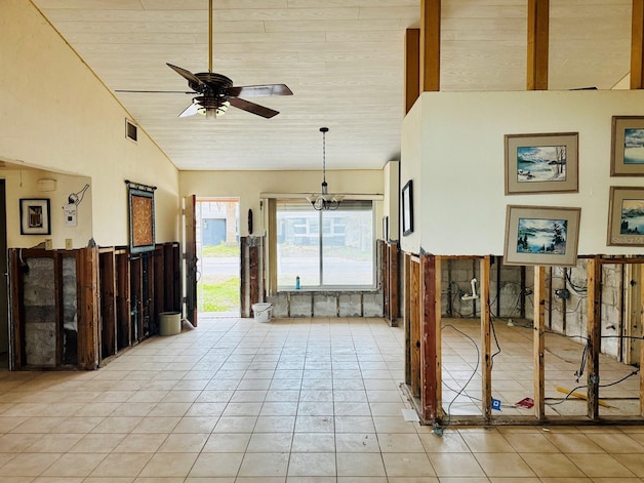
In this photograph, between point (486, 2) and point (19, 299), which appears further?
point (19, 299)

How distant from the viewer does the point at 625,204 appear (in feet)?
10.3

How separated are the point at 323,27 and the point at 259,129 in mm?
2339

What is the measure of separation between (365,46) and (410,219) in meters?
2.02

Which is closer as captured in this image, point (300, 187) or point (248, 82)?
point (248, 82)

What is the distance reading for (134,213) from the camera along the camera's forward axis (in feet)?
18.7

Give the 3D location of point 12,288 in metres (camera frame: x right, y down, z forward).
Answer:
(-3.80, 0.58, 4.62)

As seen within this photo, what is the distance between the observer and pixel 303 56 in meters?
4.25

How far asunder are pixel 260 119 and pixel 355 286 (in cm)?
387

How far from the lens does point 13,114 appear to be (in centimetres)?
351

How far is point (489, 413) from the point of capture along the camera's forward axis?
3274mm

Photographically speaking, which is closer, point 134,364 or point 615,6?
point 615,6

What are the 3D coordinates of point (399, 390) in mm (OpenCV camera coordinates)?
(832, 1596, 4024)

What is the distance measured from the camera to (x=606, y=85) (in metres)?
4.76

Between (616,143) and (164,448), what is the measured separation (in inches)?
175

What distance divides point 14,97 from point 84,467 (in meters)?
3.31

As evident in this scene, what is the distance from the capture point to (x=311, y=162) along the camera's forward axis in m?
7.29

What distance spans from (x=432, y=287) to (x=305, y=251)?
15.6ft

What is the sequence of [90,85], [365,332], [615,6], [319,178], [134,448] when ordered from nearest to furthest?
[134,448]
[615,6]
[90,85]
[365,332]
[319,178]

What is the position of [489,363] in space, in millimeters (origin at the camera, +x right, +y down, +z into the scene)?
(1450, 1055, 3237)

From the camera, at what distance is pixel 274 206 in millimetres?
7660

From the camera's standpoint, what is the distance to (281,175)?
25.3 feet

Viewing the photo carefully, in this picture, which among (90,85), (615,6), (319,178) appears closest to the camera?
(615,6)
